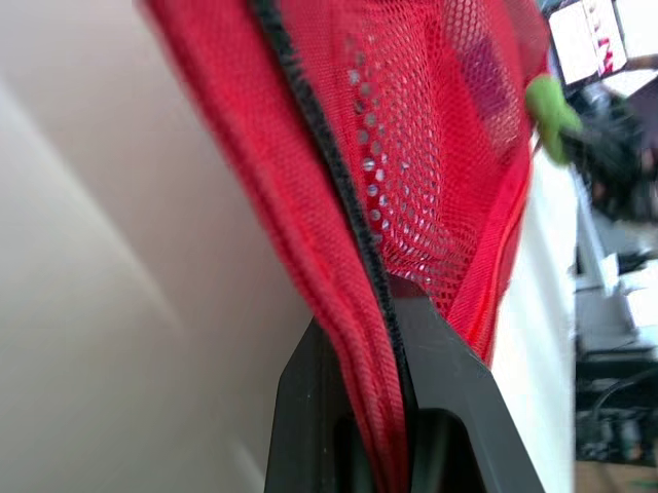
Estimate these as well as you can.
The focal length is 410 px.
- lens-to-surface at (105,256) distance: 3.0 inches
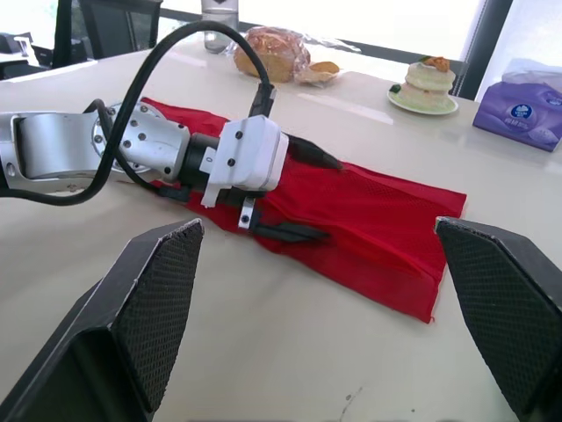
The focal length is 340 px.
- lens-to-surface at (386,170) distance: 16.3 inches
